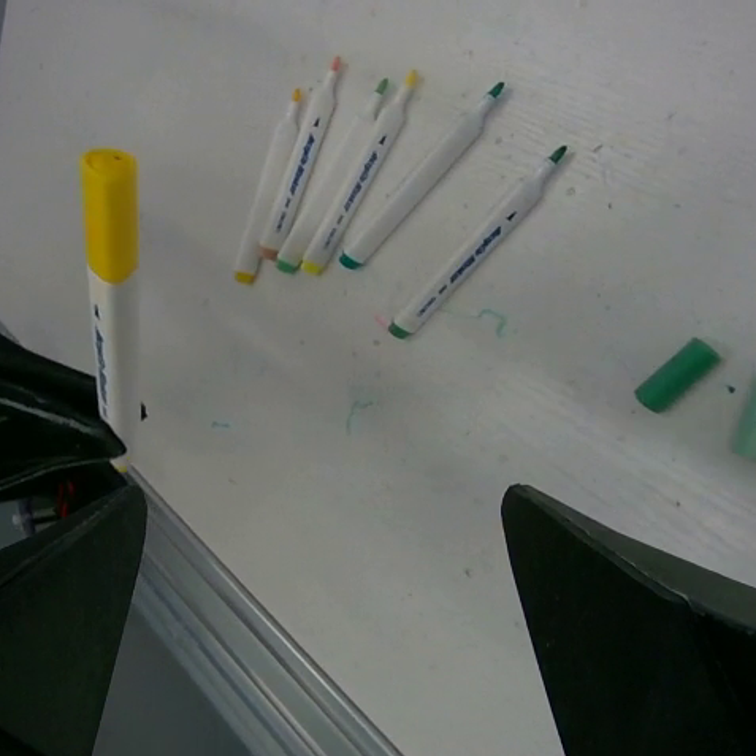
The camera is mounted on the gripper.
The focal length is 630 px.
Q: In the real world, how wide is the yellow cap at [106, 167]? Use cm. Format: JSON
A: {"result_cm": 1.1}
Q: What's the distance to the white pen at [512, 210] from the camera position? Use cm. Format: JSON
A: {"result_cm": 26.6}
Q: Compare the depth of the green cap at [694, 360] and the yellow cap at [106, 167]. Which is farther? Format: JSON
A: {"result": "green cap"}
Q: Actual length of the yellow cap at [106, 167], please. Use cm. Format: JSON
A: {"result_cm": 3.1}
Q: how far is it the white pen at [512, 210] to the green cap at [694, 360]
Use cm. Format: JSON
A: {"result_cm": 9.5}
